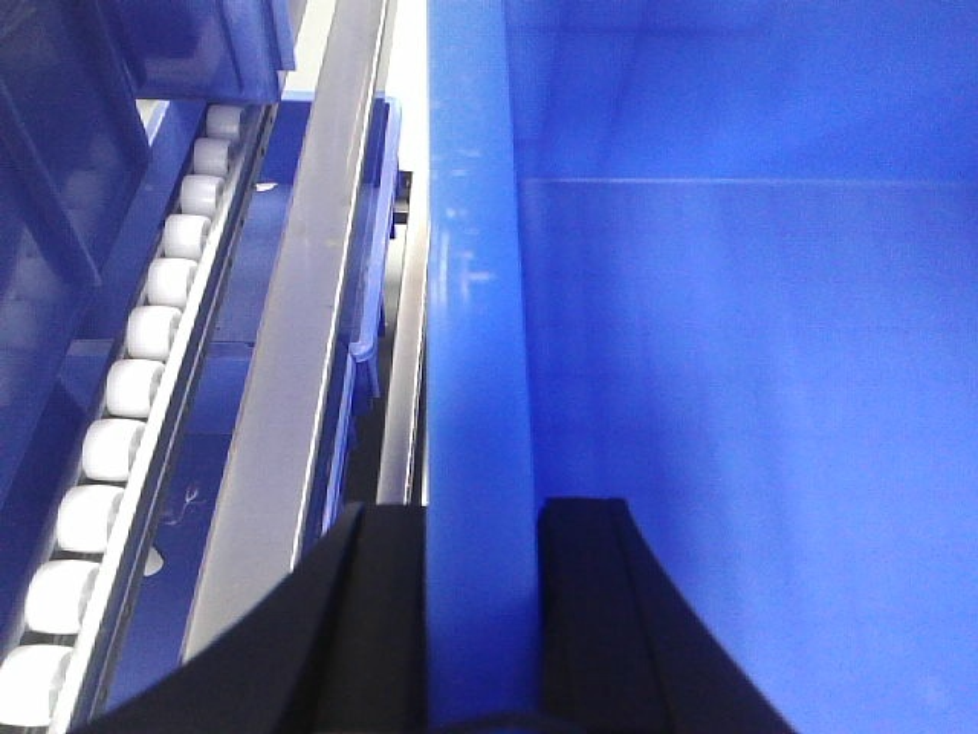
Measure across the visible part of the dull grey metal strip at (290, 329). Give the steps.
Real size ~ 3.5 cm
Opposite edges: (262, 323), (335, 340)
Size in the image = sqrt((335 - 262)**2 + (340 - 323)**2) = 75 px
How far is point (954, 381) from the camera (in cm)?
29.1
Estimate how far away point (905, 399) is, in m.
0.288
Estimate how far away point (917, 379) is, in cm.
29.1
